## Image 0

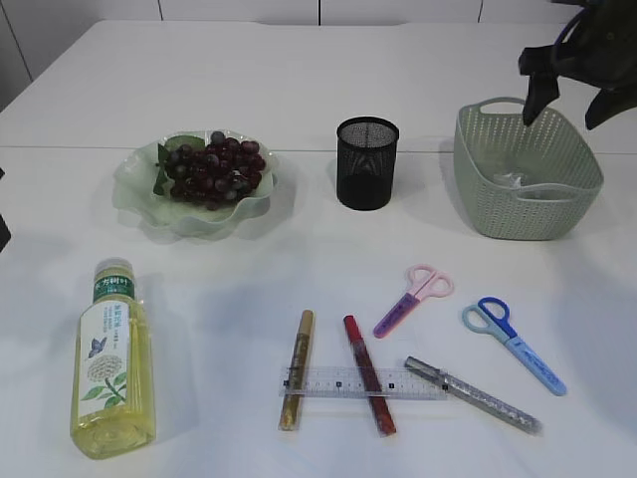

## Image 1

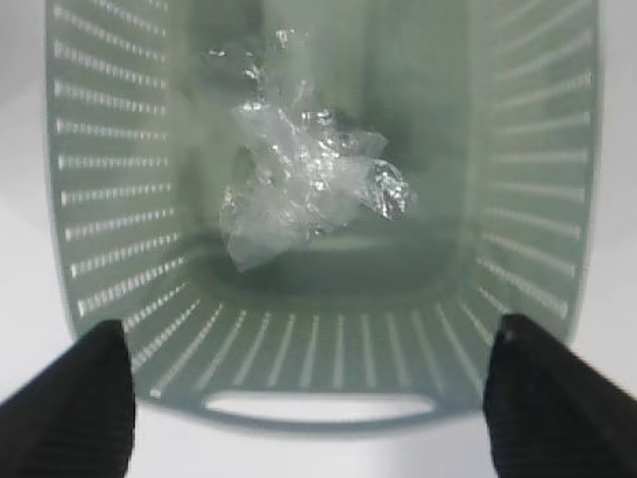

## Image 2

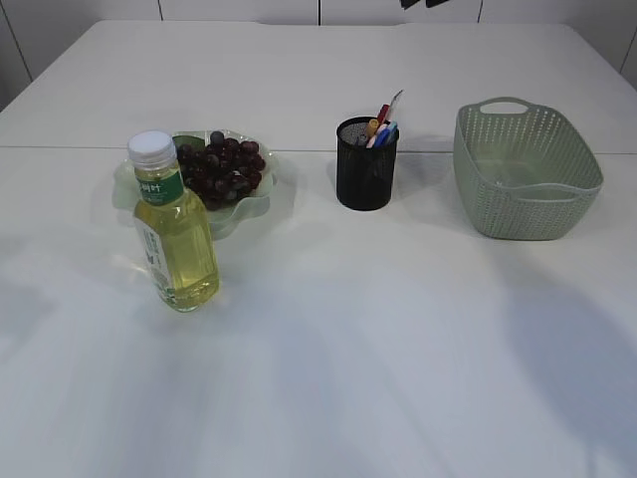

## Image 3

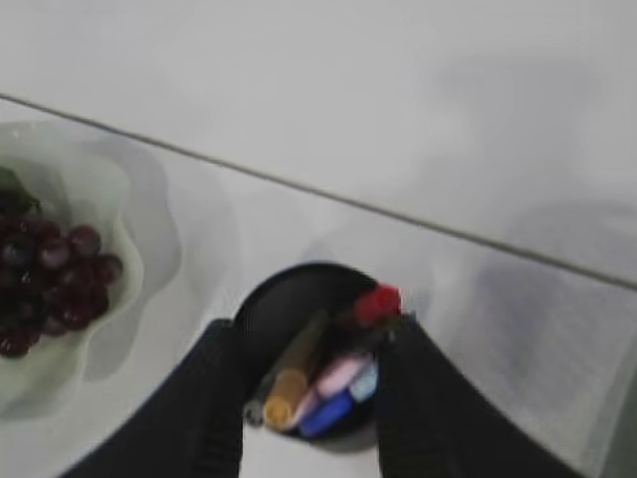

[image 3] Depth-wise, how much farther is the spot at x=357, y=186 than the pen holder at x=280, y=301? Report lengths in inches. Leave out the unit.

4.5

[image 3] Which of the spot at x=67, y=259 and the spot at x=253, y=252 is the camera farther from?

spot at x=253, y=252

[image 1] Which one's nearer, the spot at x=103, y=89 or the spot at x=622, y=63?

spot at x=103, y=89

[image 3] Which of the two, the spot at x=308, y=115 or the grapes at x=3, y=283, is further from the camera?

spot at x=308, y=115

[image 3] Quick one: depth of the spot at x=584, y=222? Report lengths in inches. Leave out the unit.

15.8

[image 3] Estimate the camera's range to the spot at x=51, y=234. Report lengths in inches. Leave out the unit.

15.0

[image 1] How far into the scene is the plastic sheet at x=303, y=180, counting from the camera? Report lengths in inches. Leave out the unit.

10.9

